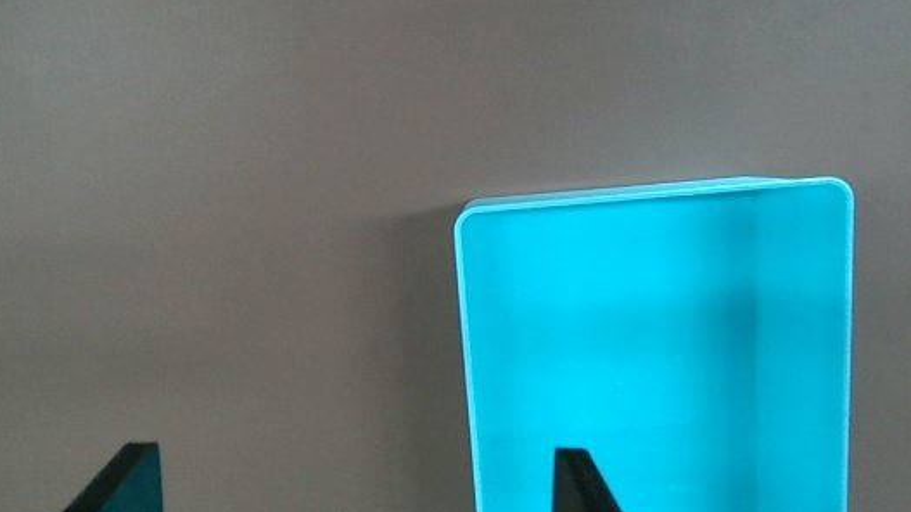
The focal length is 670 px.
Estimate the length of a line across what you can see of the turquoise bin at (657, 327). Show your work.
Real span ≈ 26.0 cm
Opposite edges: (470, 417), (848, 387)
Apparent span = √((848 - 470)² + (417 - 387)²) = 379 px
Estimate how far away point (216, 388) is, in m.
0.537
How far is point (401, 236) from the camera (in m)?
0.511
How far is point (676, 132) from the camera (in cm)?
49.1
